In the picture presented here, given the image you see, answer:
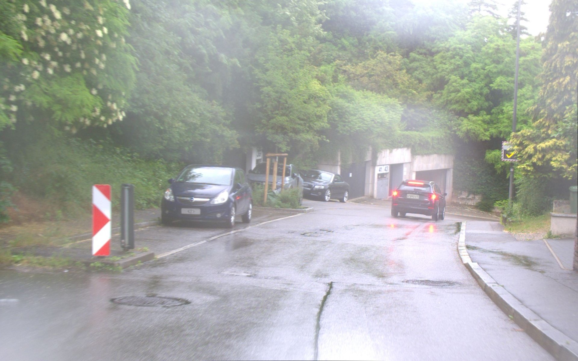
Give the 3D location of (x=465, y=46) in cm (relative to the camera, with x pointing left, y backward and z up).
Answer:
(-1214, -7000, 881)

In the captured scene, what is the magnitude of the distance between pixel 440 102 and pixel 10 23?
178 feet

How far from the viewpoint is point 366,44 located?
76283 millimetres

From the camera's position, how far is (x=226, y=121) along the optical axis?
33.6 metres

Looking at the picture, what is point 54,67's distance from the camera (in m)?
18.9

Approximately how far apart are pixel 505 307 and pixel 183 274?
464cm

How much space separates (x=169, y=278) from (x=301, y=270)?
2.14 meters

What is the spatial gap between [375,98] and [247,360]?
5060 cm

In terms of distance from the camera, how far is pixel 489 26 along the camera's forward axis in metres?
71.7

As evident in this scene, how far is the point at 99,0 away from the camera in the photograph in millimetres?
19351

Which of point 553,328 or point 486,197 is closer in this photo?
point 553,328

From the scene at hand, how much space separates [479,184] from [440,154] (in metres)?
4.52

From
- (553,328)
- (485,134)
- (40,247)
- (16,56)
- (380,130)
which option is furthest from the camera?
(485,134)

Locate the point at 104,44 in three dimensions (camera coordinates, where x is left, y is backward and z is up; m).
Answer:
(3.40, -19.15, 2.45)

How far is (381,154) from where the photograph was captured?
200 ft

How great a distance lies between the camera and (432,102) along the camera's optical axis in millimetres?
70185

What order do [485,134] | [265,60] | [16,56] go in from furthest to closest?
1. [485,134]
2. [265,60]
3. [16,56]

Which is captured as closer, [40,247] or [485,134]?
[40,247]

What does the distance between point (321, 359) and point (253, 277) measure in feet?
20.1

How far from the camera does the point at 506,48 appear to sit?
6875cm

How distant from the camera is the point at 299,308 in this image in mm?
11443

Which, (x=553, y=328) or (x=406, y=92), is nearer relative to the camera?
(x=553, y=328)

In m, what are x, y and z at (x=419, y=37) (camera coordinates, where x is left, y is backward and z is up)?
(-9.51, -74.11, 9.94)
